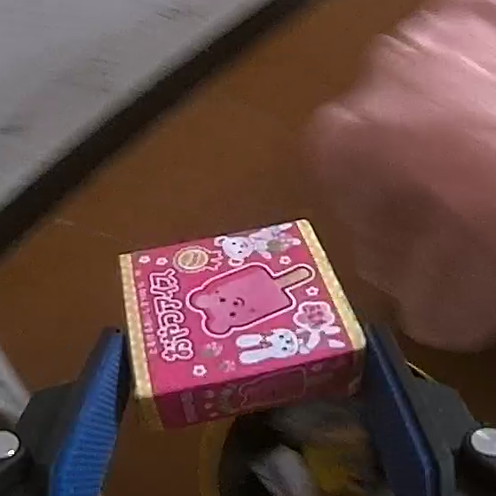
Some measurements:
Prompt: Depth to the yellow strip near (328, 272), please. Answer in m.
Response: 0.124

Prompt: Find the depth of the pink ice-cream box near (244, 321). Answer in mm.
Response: 115

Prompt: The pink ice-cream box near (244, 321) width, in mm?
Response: 48

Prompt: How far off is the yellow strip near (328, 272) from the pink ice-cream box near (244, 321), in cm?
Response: 2.3

